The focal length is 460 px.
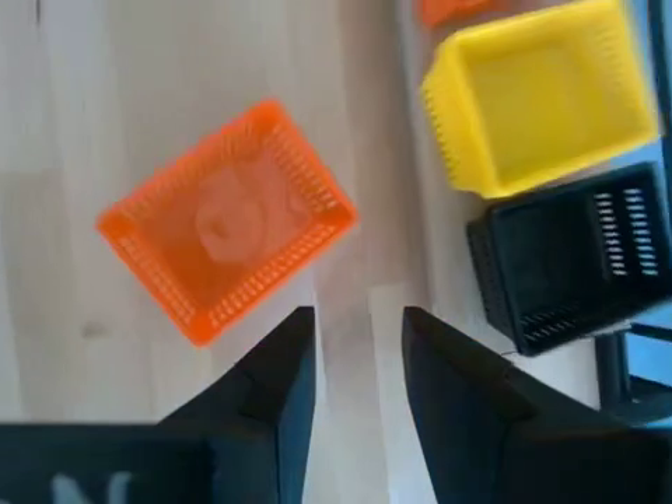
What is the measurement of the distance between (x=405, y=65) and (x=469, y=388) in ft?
1.218

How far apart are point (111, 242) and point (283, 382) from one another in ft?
0.884

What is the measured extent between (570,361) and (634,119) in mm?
236

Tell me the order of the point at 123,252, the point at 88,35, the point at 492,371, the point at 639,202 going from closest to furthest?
the point at 492,371, the point at 123,252, the point at 88,35, the point at 639,202

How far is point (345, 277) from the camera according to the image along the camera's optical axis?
0.403 metres

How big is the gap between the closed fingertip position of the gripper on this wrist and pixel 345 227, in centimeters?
23.1

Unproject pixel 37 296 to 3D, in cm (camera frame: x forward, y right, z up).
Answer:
(32.6, -22.6, -3.3)

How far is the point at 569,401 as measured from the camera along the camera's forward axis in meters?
0.064

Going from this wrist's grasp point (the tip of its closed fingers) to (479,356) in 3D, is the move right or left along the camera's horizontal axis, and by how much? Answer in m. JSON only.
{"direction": "right", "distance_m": 0.020}

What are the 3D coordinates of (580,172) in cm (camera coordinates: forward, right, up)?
(38.5, 20.3, 6.6)

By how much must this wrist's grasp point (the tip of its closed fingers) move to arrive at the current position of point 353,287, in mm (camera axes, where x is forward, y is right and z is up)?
(295, 11, -13)

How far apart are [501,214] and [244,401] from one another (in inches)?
13.84

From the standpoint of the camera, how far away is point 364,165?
407 millimetres

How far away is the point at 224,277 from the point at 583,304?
303mm

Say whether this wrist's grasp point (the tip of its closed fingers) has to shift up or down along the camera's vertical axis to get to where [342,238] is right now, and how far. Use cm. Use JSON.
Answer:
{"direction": "up", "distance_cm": 3.0}

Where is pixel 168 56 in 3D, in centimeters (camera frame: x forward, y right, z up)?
(35.5, -13.6, 15.8)

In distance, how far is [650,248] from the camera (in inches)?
15.10

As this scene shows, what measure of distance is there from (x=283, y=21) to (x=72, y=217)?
0.238 metres

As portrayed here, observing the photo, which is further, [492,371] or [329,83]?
[329,83]

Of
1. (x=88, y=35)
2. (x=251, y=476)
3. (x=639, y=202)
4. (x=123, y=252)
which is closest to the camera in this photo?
(x=251, y=476)

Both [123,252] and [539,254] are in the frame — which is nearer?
[123,252]

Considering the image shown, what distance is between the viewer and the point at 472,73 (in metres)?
0.368

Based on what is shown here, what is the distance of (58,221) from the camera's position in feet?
1.083

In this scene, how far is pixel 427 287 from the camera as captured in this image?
427mm

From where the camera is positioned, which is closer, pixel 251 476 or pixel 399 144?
pixel 251 476

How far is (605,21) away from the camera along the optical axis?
1.161 ft

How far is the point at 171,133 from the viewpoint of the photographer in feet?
1.168
